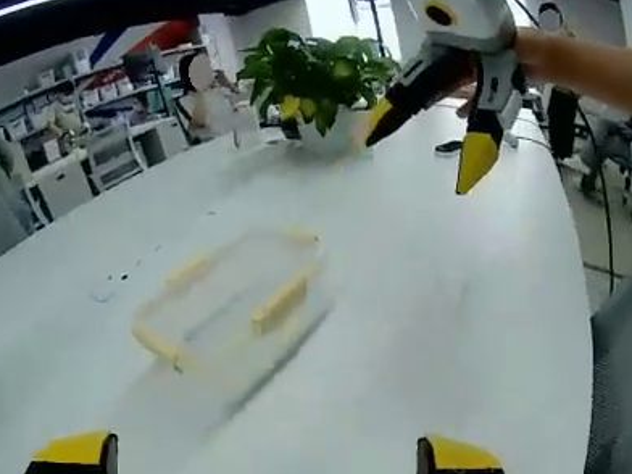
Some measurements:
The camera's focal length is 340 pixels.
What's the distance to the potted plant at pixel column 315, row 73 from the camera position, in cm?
69.5cm
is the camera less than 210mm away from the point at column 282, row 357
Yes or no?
no
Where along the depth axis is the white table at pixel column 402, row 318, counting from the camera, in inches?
12.8in
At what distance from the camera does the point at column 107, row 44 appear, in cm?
465.3cm
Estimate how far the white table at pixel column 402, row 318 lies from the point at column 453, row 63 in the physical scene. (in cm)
25.2cm
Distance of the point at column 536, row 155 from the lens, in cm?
75.9cm
